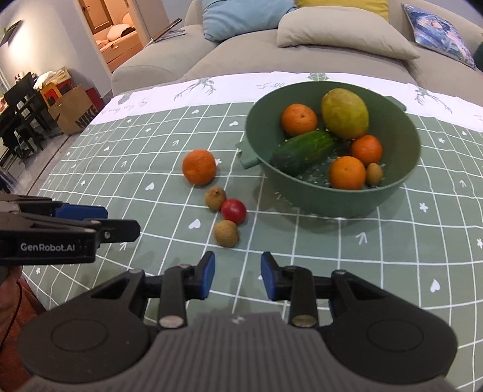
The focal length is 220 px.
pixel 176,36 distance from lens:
0.764 m.
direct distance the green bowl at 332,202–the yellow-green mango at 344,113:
0.125 m.
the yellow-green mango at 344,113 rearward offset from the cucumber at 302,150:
0.032 m.
